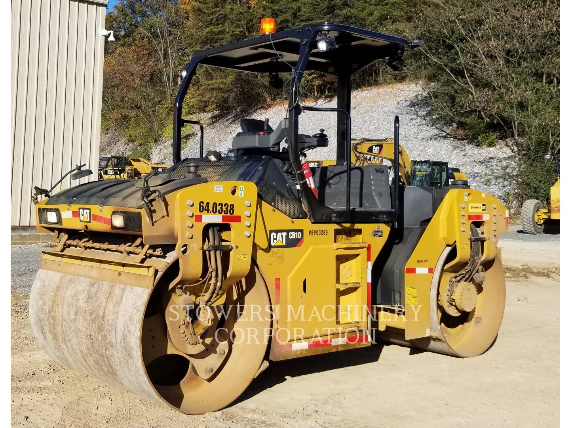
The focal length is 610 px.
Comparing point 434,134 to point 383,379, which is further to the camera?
point 434,134

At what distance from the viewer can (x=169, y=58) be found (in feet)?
134

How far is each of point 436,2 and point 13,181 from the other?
18.4m

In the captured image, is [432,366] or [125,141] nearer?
[432,366]

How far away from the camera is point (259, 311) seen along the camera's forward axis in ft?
14.8

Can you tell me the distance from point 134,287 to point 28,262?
730 centimetres

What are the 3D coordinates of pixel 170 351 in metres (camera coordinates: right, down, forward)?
(-0.79, 0.95, 4.22)

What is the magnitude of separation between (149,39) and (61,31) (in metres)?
31.5

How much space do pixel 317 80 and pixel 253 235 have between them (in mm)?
17289

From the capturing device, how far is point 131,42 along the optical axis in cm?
4575

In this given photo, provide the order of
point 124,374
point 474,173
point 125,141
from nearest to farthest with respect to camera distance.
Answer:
point 124,374
point 474,173
point 125,141

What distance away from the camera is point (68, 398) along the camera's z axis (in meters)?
4.52

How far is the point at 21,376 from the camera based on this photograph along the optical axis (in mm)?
4984

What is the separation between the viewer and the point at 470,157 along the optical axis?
2398 cm

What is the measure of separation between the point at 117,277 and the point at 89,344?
517mm

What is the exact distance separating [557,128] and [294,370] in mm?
18332

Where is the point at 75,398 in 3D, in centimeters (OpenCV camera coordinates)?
(-155, 136, 452)

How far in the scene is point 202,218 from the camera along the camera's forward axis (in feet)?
13.1

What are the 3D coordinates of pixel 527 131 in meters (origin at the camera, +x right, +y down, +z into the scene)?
(8.54, -2.91, 21.61)

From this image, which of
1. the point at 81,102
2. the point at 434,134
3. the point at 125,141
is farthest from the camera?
the point at 125,141

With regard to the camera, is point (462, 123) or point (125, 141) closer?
point (462, 123)

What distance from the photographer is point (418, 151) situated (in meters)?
25.4

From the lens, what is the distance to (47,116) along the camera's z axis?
44.3ft
